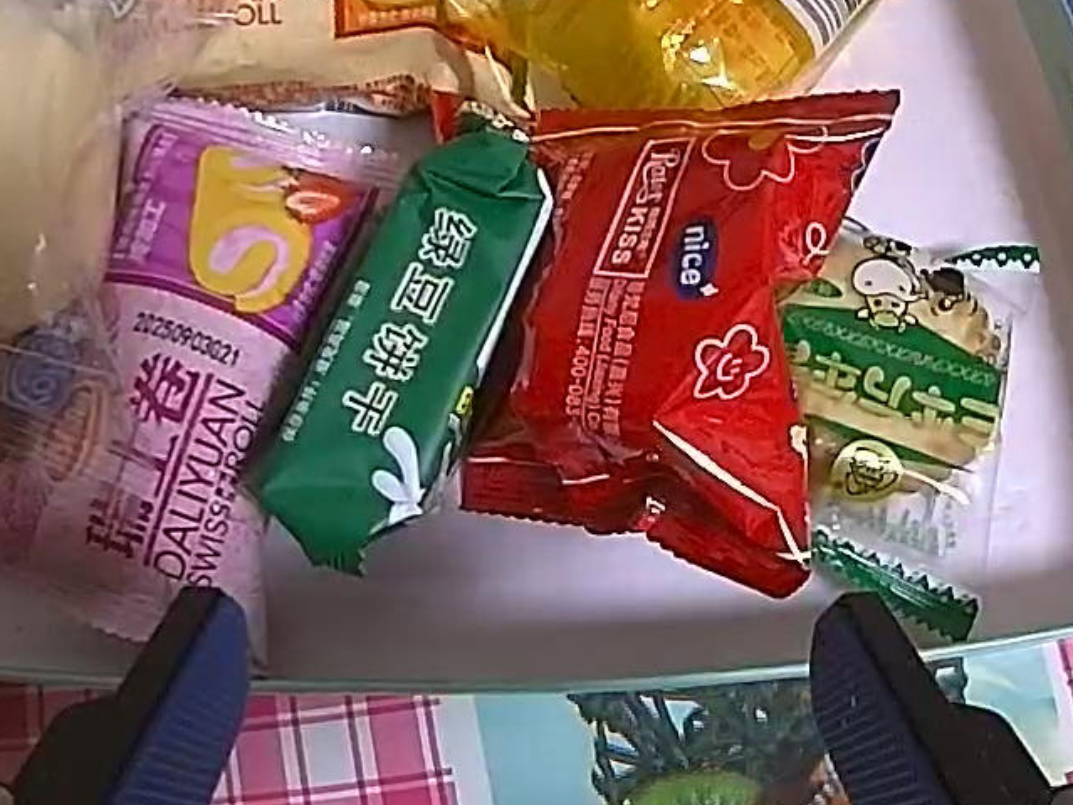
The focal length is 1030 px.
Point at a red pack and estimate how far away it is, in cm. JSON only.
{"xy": [647, 407], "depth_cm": 15.0}
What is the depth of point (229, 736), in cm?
10.1
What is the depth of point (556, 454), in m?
0.169
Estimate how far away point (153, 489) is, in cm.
16.0
